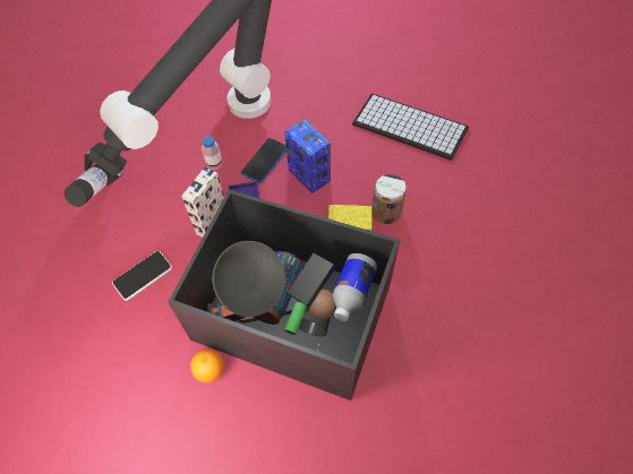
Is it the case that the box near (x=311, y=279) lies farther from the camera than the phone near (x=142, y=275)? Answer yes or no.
No.
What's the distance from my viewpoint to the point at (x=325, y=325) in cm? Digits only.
125
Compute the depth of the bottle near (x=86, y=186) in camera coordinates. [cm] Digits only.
137
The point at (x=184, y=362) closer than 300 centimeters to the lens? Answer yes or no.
Yes.
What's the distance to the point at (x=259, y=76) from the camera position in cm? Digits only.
157
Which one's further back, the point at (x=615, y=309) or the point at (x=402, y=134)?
point at (x=402, y=134)
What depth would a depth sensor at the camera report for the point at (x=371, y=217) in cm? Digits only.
143
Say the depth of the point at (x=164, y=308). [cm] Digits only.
135
